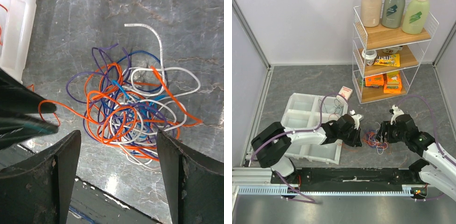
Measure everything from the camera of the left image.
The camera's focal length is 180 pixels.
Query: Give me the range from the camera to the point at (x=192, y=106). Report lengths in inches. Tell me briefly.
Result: The point at (x=192, y=106) sits 7.7 inches from the camera.
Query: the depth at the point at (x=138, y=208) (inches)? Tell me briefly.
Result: The point at (x=138, y=208) appears at a camera distance of 9.8 inches.
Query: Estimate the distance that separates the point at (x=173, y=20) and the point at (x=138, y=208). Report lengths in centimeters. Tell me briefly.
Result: The distance from the point at (x=173, y=20) to the point at (x=138, y=208) is 24.0 centimeters.
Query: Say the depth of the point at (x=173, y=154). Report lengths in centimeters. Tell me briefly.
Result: The point at (x=173, y=154) lies at roughly 10.1 centimeters from the camera.
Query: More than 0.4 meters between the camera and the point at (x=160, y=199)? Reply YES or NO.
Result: NO
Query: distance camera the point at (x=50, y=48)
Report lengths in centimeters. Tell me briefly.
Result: Seen from the camera, the point at (x=50, y=48) lies at a depth of 27.3 centimeters.
